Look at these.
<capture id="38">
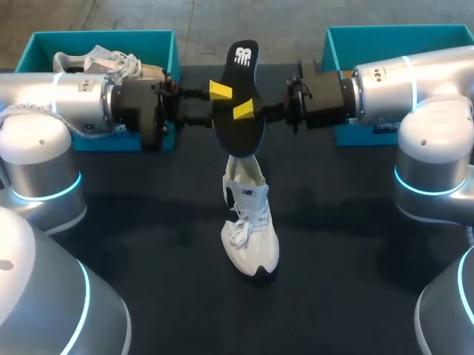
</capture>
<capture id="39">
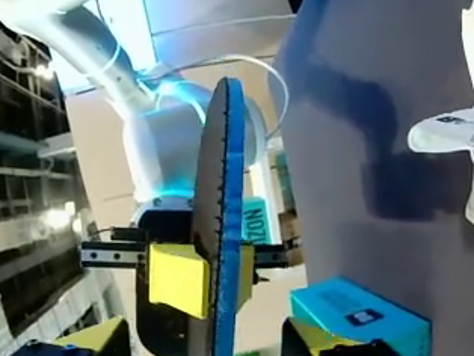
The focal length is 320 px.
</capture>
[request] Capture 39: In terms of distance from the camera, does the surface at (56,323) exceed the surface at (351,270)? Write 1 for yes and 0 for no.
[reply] 1
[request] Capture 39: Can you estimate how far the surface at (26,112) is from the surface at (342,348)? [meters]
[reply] approx. 7.18 m
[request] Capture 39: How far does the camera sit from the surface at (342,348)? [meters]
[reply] approx. 0.08 m
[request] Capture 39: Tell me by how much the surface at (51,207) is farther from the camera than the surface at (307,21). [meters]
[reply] approx. 5.52 m
